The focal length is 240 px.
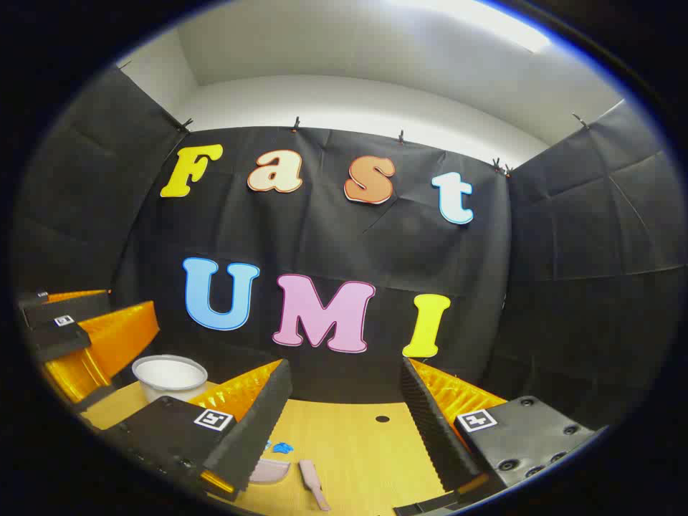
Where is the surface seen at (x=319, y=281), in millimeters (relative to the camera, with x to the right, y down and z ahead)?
(-101, 108, 931)

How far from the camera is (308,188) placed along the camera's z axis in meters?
0.986

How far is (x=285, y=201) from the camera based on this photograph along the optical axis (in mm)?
960

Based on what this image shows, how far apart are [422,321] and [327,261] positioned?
1.715 ft

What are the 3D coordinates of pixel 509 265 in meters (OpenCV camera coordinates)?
(0.894, 0.040, 1.011)

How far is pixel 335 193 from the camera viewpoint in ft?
3.275

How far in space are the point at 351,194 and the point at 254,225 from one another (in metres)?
0.459

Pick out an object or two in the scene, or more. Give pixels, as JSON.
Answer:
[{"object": "white garbage bin", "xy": [170, 376]}, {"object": "dustpan", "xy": [269, 471]}, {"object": "desktop", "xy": [352, 444]}]

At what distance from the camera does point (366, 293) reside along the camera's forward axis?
3.095 ft

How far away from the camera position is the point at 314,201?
0.982 metres

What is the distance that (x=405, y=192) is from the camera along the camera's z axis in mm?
1026

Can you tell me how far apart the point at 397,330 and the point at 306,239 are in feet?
1.962

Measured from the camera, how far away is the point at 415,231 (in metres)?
0.996

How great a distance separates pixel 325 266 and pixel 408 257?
357 millimetres

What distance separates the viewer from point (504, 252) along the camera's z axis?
1.008 m
